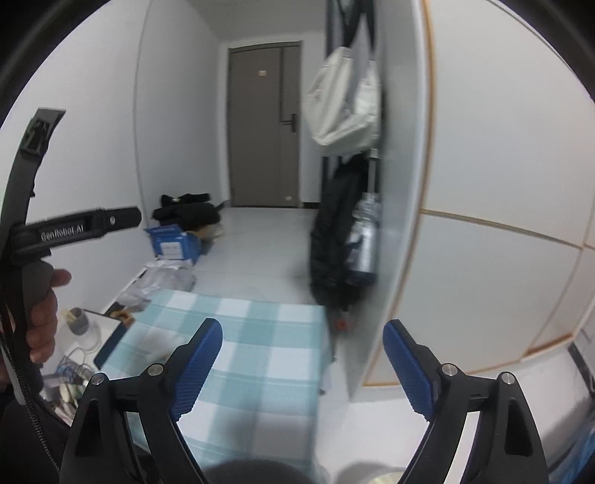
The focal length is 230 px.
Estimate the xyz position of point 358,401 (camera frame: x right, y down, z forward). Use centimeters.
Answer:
(19.6, 50.4, 68.7)

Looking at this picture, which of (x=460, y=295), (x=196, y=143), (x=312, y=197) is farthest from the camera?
(x=312, y=197)

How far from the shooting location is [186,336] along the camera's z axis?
0.430m

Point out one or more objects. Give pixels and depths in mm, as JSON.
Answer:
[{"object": "cabinet", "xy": [483, 186], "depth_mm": 317}]

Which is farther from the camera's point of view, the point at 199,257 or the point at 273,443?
the point at 199,257

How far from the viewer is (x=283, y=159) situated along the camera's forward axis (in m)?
2.372

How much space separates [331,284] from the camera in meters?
0.612

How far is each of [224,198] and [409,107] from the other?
2.591m

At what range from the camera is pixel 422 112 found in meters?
0.275

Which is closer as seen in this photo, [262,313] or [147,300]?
[262,313]

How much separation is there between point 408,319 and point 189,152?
2.060 m

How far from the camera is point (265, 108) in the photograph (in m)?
2.089

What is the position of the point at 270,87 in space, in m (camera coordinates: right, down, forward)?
(-0.353, -1.847, 1.962)

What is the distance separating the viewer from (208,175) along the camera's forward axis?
7.004ft

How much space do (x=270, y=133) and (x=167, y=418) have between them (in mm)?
2621

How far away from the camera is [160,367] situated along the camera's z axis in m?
0.070

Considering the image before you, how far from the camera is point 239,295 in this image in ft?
4.027

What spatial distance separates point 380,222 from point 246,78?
8.180 feet
